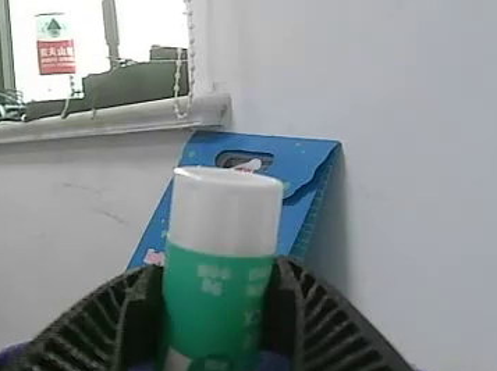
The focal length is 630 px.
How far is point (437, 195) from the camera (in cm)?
46.0
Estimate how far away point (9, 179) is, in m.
1.02
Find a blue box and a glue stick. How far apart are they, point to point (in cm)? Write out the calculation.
Blue box: pixel (301, 161), depth: about 52.9 cm
Glue stick: pixel (224, 210), depth: about 10.1 cm
Difference in the image plane: about 4.7 cm
Depth difference = 52.9 - 10.1 = 42.8 cm
Total distance = sqrt(difference in the image plane^2 + depth difference^2) = sqrt(4.7^2 + 42.8^2) = 43.1 cm
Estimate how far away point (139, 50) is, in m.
0.83
